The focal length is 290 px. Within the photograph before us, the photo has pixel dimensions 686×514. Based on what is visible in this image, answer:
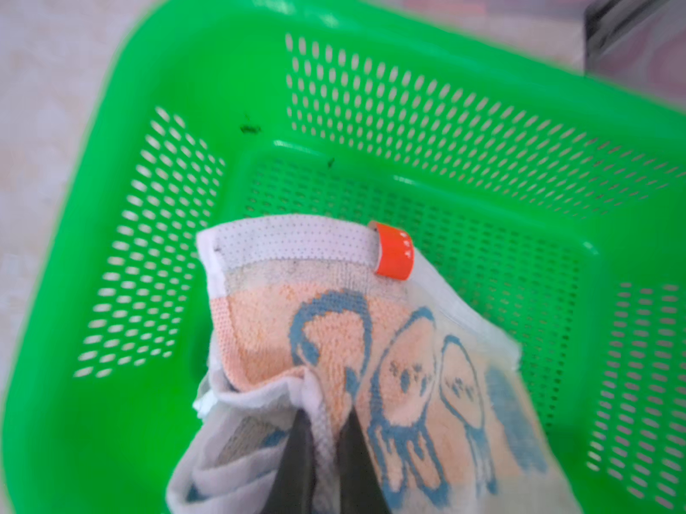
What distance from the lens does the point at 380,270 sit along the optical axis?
10.1 cm

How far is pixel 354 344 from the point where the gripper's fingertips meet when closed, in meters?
0.026

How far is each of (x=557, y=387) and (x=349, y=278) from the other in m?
0.234

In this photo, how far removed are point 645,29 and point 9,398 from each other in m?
0.507

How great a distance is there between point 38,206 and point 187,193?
0.456ft

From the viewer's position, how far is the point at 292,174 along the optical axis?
0.222m

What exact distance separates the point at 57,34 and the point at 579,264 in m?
0.448

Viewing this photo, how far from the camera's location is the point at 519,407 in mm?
197

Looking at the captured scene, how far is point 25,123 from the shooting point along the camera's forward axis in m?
0.202

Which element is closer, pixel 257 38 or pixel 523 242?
pixel 257 38

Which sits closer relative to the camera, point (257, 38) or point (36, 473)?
point (36, 473)

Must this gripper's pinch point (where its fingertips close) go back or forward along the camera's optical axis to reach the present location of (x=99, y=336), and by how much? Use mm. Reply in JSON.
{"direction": "forward", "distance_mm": 36}

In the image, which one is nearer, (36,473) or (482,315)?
(36,473)

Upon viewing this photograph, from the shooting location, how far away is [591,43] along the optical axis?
0.303 metres

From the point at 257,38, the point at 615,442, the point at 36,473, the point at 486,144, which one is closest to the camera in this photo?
the point at 36,473

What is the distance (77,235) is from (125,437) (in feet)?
0.322

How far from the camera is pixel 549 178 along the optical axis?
0.205 m

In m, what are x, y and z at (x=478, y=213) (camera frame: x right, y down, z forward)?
(0.107, -0.032, 0.239)

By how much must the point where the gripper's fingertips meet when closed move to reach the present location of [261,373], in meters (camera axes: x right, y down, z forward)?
(-0.020, -0.014, 0.000)

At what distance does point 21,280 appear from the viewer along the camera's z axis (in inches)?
7.72

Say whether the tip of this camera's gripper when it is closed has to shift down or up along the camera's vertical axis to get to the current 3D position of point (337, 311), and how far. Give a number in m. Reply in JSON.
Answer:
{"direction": "up", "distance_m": 0.033}

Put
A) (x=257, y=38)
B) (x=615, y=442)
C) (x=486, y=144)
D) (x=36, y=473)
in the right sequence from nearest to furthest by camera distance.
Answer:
(x=36, y=473), (x=257, y=38), (x=486, y=144), (x=615, y=442)

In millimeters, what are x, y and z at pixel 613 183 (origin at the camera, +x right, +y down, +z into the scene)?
(172, -44, 196)

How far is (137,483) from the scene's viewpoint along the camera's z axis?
13.2 centimetres

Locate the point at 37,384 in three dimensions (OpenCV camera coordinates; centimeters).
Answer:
(-12.7, 5.0, 11.1)

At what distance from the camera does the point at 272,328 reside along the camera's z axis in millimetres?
97

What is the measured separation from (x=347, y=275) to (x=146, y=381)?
0.147 m
